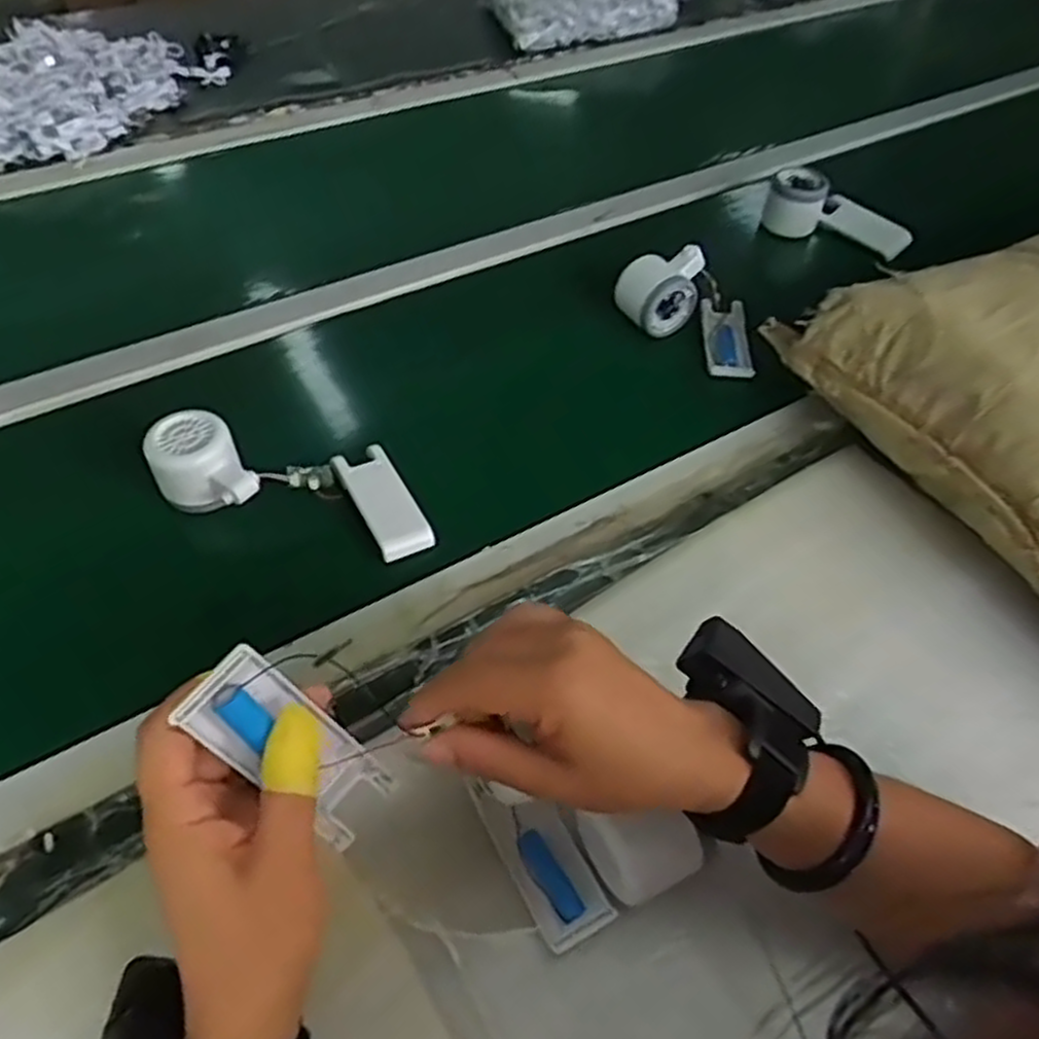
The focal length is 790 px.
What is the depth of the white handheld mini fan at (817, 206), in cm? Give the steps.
Edges: (764, 203), (913, 238)
Actual span: about 16.4 cm
Span in pixels = sqrt((913 - 764)^2 + (238 - 203)^2) = 153 px
Depth = focal length * actual span / span in pixels = 790 * 16.4 / 153 = 84.7 cm
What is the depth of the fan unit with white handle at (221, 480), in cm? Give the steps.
Edges: (142, 451), (431, 525)
Actual span: about 21.6 cm
Span in pixels = sqrt((431 - 142)^2 + (525 - 451)^2) = 298 px
Depth = focal length * actual span / span in pixels = 790 * 21.6 / 298 = 57.3 cm
